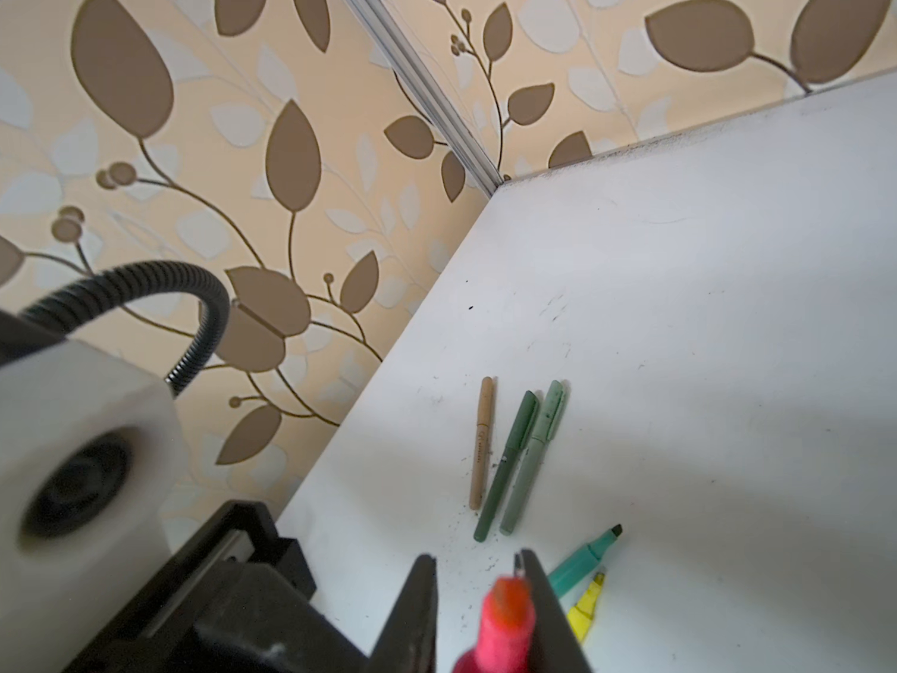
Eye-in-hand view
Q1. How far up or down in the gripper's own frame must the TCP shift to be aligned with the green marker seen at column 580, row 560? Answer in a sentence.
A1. For the arm to point straight at the green marker seen at column 580, row 560, its up/down shift in the tool frame is 16.0 cm down.

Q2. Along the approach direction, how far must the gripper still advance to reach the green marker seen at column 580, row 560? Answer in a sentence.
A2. The green marker seen at column 580, row 560 lies ahead of the gripper tips, along the gripper axis, by 12.2 cm.

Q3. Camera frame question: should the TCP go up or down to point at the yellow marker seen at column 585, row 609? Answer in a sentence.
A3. In the gripper's camera frame, the direction toward the yellow marker seen at column 585, row 609 is down.

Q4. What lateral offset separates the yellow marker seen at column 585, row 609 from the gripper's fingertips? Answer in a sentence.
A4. The arm's lateral step to align the jaws with the yellow marker seen at column 585, row 609 is 7.5 cm to the right.

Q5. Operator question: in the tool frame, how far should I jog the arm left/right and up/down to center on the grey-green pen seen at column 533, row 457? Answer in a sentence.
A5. The sideways and vertical offset from the gripper's axis to the grey-green pen seen at column 533, row 457 is 5.7 cm to the right and 15.5 cm down.

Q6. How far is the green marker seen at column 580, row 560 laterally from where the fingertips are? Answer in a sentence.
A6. Centering the tool tip on the green marker seen at column 580, row 560 calls for a sideways translation of 7.6 cm to the right.

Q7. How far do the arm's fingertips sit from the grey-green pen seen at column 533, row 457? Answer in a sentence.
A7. Measured at the fingertips, my distance to the grey-green pen seen at column 533, row 457 is 27.0 cm.

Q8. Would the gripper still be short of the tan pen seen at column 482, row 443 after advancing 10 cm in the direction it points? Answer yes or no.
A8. yes

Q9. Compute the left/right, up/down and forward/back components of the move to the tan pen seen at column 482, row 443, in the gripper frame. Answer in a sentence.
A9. The fingertips will meet the tan pen seen at column 482, row 443 after a gripper-frame move of 1.3 cm to the right, 17.7 cm down and 26.0 cm forward.

